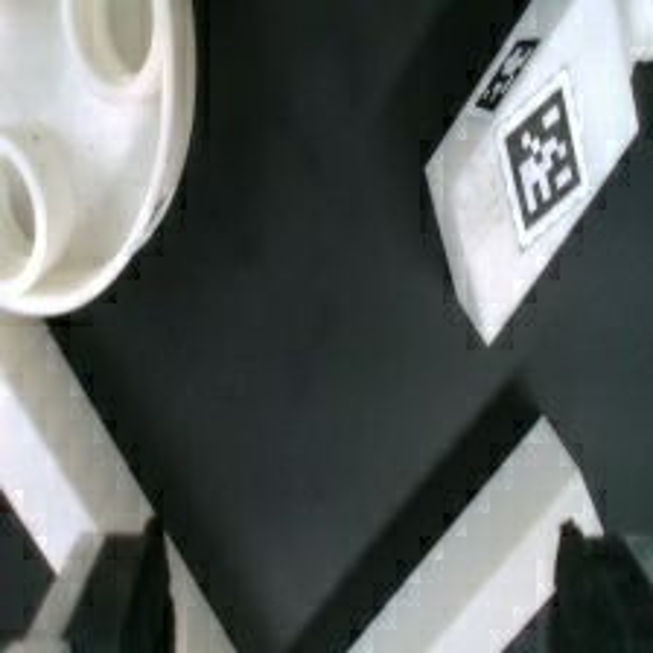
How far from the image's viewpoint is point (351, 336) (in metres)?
0.20

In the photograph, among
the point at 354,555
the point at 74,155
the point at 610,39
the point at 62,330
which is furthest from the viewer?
the point at 354,555

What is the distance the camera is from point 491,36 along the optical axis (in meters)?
0.18

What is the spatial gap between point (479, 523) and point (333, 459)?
0.07 metres

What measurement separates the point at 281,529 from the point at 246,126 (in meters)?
0.10

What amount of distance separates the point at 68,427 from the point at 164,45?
97 millimetres

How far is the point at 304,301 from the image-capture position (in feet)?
0.64

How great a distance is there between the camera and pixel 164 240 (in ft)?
0.61

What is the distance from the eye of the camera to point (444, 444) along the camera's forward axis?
0.21 metres

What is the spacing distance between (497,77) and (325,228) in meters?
0.07

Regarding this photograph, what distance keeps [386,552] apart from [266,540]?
0.183 ft

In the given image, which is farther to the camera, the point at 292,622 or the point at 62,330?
the point at 292,622

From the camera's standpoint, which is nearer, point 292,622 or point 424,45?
point 424,45

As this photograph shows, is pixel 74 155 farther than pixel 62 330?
No

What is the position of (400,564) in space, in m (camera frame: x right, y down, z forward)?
(0.033, 0.064, 0.217)

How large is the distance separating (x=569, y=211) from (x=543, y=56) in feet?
0.10

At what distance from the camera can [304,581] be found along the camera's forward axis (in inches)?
8.52

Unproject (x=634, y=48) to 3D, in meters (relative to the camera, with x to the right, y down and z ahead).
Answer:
(0.105, -0.054, 0.160)

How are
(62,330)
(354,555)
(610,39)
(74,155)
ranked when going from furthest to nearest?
(354,555)
(62,330)
(74,155)
(610,39)

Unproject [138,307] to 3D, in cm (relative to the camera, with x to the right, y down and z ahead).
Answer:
(-8.0, -0.3, 19.1)

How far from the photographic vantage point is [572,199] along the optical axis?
0.15 m

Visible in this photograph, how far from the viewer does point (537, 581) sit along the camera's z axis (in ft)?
0.61

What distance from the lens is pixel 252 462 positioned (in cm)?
20.5
